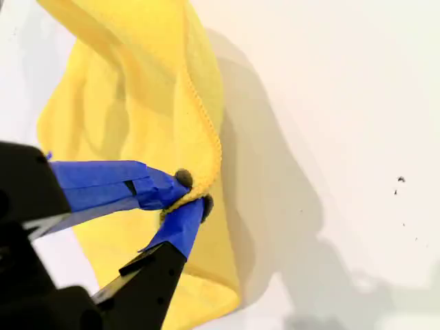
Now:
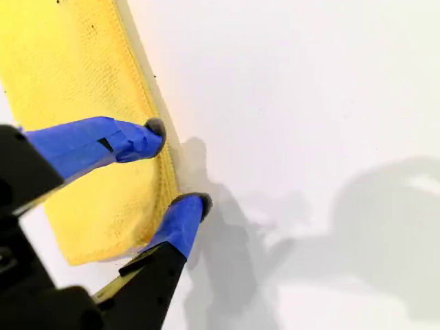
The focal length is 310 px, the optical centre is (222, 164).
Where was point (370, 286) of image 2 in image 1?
out of view
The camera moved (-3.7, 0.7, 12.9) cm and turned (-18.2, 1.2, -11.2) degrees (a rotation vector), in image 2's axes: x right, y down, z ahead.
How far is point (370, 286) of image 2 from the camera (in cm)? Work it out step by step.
Same point in image 1: out of view, so can't triangulate
Estimated depth ≈ 13.2 cm
